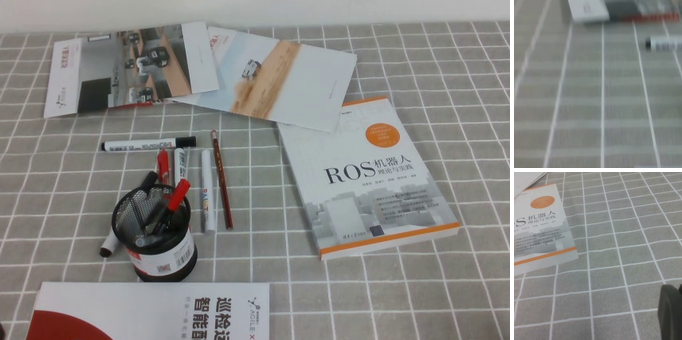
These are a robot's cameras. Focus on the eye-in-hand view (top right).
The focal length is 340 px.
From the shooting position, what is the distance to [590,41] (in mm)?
491

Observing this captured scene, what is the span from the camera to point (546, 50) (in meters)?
0.470

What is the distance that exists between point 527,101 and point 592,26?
0.202 meters

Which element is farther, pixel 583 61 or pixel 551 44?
pixel 551 44

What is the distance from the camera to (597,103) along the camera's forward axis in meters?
0.366

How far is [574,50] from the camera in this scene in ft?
1.535

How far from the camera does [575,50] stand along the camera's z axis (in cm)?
46.9

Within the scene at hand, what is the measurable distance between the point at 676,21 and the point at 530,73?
10.14 inches

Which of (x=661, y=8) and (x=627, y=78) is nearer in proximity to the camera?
(x=627, y=78)

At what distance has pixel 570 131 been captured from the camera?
0.331 meters

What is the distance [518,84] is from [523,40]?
4.43 inches

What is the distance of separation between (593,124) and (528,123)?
6.3cm

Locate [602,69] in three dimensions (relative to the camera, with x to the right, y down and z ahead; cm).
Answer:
(0.5, -1.9, 42.7)

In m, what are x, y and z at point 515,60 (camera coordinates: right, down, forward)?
(-0.105, -0.030, 0.451)

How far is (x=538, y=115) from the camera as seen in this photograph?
35.4cm

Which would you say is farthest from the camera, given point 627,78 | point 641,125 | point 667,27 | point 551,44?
point 667,27

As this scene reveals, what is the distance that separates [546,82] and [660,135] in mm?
154

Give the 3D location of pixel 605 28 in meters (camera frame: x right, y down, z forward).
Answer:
(0.012, -0.084, 0.525)

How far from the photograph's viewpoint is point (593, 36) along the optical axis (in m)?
0.502

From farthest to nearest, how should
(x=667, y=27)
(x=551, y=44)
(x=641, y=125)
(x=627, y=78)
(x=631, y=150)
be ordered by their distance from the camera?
(x=667, y=27) → (x=551, y=44) → (x=627, y=78) → (x=641, y=125) → (x=631, y=150)

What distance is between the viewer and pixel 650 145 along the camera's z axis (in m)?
0.311

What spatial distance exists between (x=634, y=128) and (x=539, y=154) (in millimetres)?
92

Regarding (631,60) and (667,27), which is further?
(667,27)
